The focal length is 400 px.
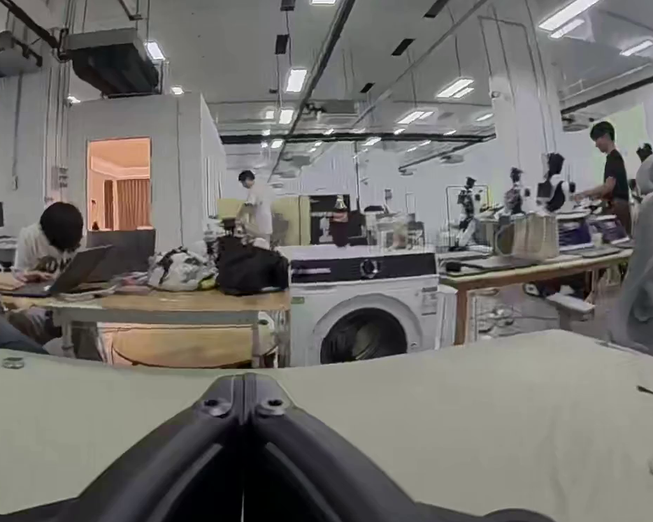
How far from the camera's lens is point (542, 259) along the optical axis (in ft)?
5.456

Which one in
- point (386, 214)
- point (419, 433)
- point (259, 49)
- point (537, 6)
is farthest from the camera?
point (259, 49)

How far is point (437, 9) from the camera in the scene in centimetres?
704.2

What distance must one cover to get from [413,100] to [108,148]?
21.287 ft

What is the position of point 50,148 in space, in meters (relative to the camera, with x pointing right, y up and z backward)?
(-4.136, 1.638, -4.840)

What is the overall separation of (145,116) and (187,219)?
6.006 feet

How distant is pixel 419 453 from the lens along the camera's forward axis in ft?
2.180

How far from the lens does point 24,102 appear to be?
446.0 centimetres

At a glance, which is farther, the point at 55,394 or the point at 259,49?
the point at 259,49

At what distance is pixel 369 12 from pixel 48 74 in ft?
20.540

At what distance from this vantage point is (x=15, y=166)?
4.525m

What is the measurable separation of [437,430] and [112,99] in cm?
655.2

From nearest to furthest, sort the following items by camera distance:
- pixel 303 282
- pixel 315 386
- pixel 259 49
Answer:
pixel 315 386, pixel 303 282, pixel 259 49

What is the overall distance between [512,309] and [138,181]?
5537 millimetres

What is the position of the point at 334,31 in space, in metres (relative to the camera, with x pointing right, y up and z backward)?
(0.242, 3.277, -5.129)

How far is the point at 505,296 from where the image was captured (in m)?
4.336

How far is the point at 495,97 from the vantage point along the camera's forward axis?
21.165ft

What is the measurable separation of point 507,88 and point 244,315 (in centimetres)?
667.6

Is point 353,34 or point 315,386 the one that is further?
point 353,34

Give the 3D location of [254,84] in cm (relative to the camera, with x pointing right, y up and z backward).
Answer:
(-150.7, 393.2, -819.9)

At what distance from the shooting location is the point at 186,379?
3.308 ft

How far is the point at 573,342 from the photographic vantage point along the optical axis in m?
1.146

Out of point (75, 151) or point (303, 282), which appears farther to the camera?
point (75, 151)
